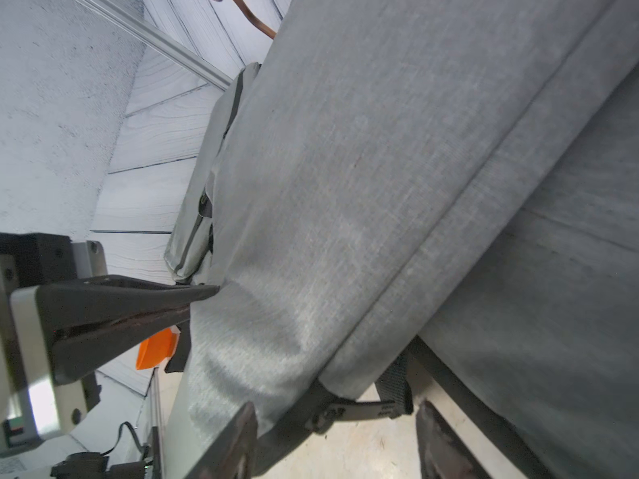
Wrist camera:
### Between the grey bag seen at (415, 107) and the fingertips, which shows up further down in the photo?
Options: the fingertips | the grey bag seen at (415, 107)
the fingertips

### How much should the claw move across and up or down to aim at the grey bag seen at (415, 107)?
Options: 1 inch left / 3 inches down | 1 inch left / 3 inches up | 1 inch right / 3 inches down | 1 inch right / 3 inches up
1 inch right / 3 inches up

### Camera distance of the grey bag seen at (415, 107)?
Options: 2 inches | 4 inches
4 inches

